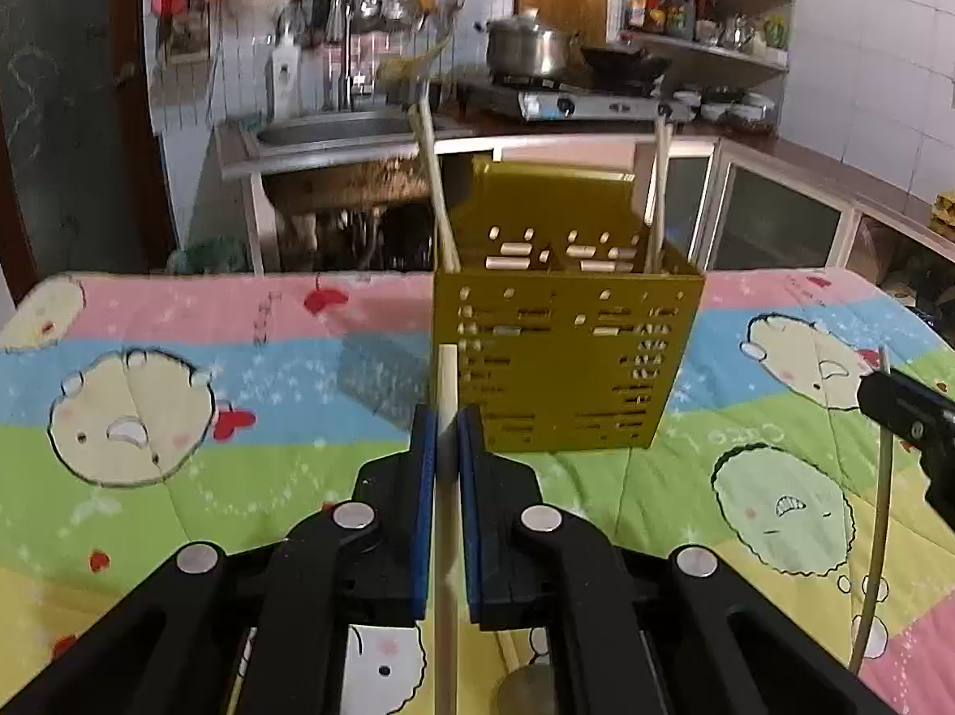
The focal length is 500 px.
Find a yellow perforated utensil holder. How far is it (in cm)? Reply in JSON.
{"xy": [569, 342], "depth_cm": 26.8}
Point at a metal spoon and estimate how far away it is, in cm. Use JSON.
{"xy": [524, 697], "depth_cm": 16.9}
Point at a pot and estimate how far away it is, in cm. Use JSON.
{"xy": [524, 46], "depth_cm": 124.1}
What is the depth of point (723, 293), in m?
0.47
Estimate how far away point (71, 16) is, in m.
0.96
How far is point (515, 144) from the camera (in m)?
1.13
